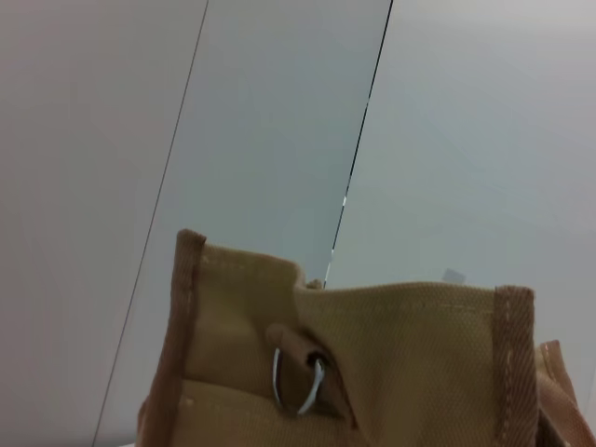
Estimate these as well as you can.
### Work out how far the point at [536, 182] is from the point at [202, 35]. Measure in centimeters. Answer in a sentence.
A straight line from the point at [536, 182] to the point at [202, 35] would be 50.3 cm long.

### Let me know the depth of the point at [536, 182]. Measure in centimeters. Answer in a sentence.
From the lens, the point at [536, 182] is about 79.9 cm away.

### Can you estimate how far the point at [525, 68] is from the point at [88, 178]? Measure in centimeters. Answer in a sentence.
From the point at [88, 178] to the point at [525, 68] it is 63.9 cm.

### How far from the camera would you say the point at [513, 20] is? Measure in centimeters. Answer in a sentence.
The point at [513, 20] sits 84.4 cm from the camera.

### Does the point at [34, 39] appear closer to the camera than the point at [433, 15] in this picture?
yep

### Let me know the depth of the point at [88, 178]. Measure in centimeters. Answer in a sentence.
The point at [88, 178] appears at a camera distance of 49.5 cm.

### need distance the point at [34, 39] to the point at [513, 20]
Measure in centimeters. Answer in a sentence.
The actual distance between the point at [34, 39] and the point at [513, 20] is close to 68.7 cm.

